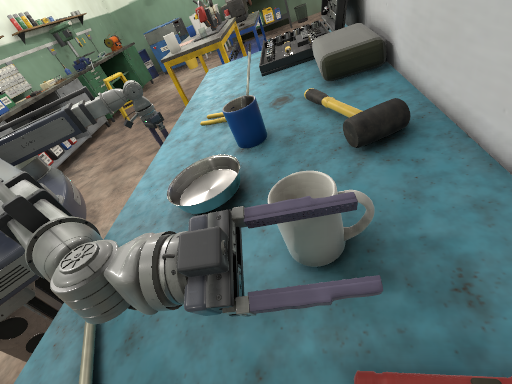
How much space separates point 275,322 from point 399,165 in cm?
30.3

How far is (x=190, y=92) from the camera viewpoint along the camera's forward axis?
4459 mm

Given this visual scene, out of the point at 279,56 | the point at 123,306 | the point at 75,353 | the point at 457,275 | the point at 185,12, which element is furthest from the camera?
the point at 185,12

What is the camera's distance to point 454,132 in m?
0.44

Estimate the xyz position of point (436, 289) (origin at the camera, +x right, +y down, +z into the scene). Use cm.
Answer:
(18.4, 9.9, 27.8)

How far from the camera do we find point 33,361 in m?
0.38

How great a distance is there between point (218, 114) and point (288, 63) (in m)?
0.35

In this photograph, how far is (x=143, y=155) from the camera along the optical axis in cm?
306.7

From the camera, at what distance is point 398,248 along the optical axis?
325 mm

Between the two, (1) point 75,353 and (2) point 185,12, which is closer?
(1) point 75,353

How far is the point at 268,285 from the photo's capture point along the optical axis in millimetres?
346

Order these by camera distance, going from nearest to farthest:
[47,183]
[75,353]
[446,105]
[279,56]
[75,353], [446,105], [47,183], [279,56]

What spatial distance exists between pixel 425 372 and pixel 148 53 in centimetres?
789.6

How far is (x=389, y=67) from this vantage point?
0.71m

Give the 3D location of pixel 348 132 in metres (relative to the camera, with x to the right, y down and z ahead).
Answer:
(0.166, -0.107, 0.489)

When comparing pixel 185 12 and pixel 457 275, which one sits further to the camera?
pixel 185 12

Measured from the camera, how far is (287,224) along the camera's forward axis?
0.977ft

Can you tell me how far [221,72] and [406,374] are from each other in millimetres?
1303

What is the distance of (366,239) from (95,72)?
209.13 inches

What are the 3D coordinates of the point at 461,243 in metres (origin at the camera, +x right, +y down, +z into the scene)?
(0.230, 0.058, 0.305)

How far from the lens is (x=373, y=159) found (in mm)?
460

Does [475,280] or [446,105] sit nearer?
[475,280]

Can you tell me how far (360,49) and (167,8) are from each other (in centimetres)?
691.8
